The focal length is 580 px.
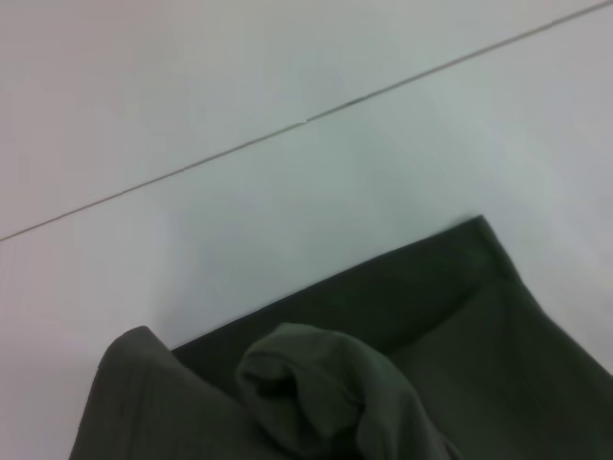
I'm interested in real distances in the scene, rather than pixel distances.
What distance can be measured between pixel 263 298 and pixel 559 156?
0.299 m

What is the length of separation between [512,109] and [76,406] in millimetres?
435

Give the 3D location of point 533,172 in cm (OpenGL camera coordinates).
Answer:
(20.2, 5.3, -51.0)

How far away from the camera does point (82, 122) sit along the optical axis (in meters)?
0.455

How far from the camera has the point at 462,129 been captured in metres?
0.516

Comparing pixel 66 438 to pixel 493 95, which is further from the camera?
pixel 493 95

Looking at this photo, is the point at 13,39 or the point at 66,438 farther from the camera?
the point at 13,39

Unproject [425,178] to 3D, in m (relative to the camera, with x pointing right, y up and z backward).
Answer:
(0.105, 0.045, -0.488)

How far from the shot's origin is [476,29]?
573 millimetres

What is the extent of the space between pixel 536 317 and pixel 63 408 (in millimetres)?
331

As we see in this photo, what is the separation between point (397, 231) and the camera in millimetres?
462

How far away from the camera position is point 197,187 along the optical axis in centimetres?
44.9

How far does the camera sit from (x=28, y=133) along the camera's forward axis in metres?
0.443

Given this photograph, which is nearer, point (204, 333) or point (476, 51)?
point (204, 333)

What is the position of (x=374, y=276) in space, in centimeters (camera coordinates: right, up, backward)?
(5.6, -3.3, -44.2)

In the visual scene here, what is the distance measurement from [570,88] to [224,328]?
15.76 inches

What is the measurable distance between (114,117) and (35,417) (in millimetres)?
228

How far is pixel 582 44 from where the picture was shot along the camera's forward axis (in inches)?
23.21

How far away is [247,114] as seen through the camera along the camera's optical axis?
1.590 feet

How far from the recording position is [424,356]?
0.416 m

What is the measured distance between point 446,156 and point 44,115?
1.070ft
